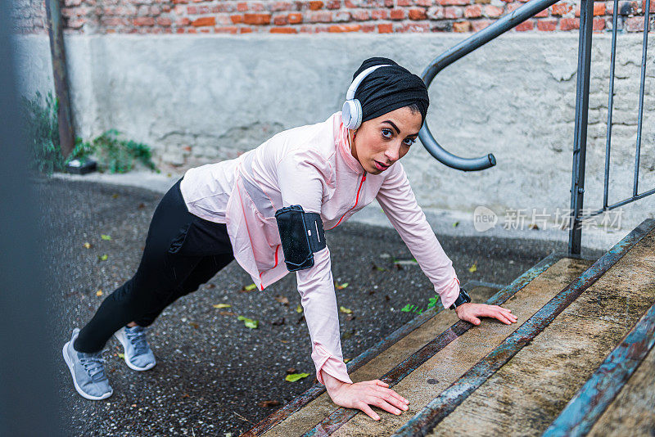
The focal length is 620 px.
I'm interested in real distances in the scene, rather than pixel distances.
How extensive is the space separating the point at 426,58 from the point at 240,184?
2.97m

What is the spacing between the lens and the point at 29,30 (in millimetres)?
800

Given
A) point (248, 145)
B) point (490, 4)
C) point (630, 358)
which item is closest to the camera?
point (630, 358)

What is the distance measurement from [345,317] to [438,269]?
127 cm

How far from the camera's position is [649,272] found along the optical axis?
234 cm

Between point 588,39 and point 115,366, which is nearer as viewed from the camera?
point 588,39

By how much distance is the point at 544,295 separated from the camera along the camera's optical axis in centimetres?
248

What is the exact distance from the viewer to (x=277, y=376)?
9.64ft

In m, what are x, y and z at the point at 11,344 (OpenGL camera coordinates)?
(-0.44, -0.17, -0.85)

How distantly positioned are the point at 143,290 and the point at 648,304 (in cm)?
184

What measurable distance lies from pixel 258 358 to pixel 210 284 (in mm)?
1077

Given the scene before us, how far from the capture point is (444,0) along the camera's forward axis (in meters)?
4.59

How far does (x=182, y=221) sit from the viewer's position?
89.8 inches

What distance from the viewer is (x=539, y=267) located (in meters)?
2.83

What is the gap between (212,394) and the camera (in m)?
2.79

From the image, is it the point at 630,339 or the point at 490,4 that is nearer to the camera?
the point at 630,339

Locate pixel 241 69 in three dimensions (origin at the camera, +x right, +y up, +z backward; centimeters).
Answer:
(-80, 138, -577)

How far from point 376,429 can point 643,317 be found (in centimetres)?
80

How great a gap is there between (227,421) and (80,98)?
5.36 m

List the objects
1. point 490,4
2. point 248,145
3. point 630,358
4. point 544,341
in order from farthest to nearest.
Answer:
point 248,145 > point 490,4 > point 544,341 > point 630,358

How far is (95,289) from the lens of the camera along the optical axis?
3.99 m

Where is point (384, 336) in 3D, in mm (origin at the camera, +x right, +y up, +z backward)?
(296, -616, -3223)
